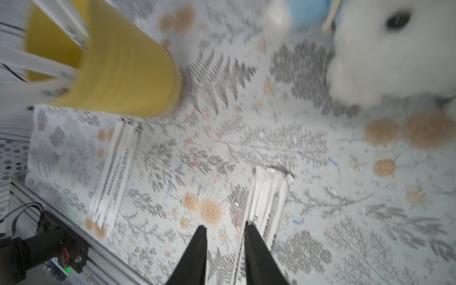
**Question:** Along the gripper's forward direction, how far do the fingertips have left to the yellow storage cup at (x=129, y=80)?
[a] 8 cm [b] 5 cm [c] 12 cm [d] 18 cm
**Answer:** c

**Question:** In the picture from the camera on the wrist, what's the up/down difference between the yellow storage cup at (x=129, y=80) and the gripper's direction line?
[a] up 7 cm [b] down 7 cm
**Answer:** a

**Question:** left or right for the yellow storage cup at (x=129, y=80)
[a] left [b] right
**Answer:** a

